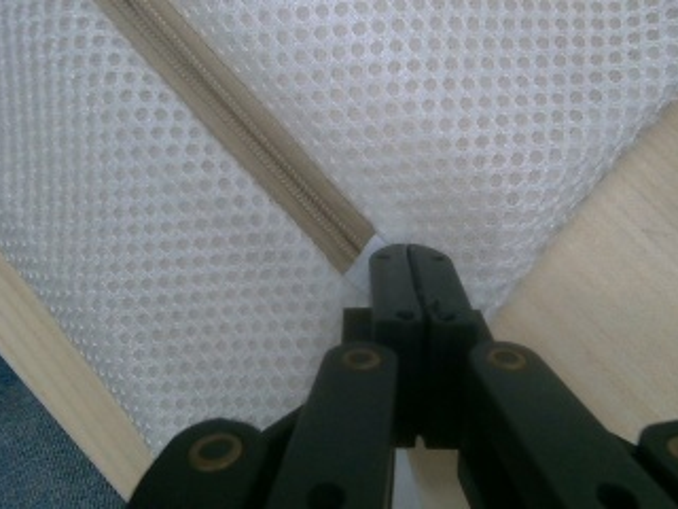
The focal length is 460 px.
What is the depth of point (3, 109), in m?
0.119
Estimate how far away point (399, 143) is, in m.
0.108
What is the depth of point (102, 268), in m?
0.115
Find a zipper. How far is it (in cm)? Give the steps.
Location: (236, 128)
Endpoints: (223, 147), (266, 109)
Span in the image = sqrt((266 - 223)^2 + (147 - 109)^2) = 57 px
Physical span: about 1.4 cm
Depth = focal length * physical span / span in the image = 460 * 1.4 / 57 = 11.3 cm
